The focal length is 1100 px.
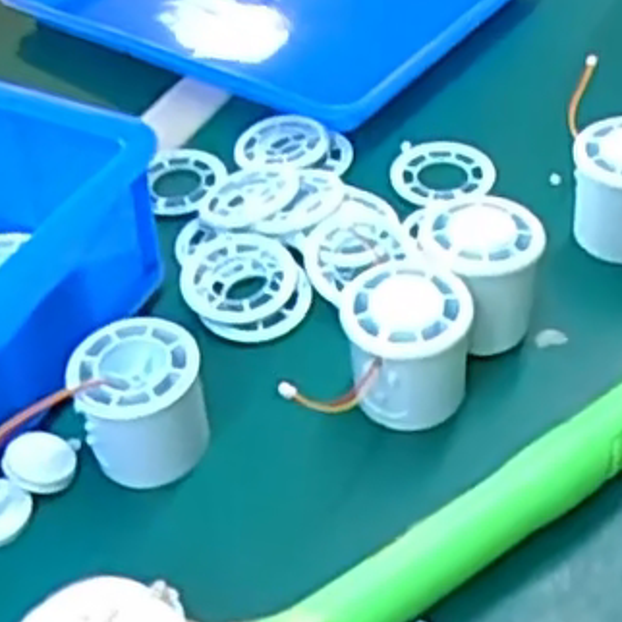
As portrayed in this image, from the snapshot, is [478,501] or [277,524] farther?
[277,524]

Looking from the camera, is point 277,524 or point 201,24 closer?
point 277,524

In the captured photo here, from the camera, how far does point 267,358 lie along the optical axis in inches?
21.46

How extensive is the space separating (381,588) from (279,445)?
120 mm

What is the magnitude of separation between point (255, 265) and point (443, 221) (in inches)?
4.38

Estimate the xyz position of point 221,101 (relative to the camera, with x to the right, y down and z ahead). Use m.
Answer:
(-0.058, -0.136, 0.705)

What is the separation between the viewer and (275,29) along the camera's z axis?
0.855m

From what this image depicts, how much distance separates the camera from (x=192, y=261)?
577 millimetres

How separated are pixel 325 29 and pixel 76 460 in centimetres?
46.2

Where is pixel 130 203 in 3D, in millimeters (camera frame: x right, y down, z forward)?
(-89, -53, 539)

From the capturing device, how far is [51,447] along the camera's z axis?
0.498 metres

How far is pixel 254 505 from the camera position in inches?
19.60

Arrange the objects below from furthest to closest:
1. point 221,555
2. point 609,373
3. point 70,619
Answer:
point 609,373 → point 221,555 → point 70,619

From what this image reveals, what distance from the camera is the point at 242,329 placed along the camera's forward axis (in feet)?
1.802

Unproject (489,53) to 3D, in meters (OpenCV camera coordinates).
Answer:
(0.122, -0.176, 0.738)

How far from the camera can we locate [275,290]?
0.563 meters

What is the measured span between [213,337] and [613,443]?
0.198 meters

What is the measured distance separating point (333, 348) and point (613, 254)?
0.510 ft

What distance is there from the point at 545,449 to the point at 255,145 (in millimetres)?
281

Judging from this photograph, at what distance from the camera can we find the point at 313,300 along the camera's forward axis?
55.8 cm

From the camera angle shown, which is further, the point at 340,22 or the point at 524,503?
the point at 340,22

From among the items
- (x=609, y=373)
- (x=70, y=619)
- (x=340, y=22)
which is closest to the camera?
(x=70, y=619)

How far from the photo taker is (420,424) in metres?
0.501
